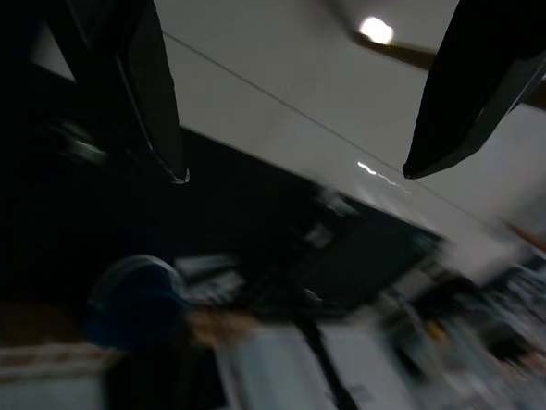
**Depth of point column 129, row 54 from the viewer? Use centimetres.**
Its depth is about 6.7 centimetres.

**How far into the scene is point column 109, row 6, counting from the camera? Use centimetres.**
Its depth is about 6.4 centimetres.

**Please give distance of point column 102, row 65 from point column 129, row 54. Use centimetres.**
Best guess: 0.5 centimetres.

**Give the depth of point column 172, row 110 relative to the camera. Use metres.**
Around 0.096 metres.

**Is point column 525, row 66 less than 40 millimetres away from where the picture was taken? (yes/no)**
No

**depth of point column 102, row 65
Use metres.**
Point column 102, row 65 sits about 0.066 metres away.

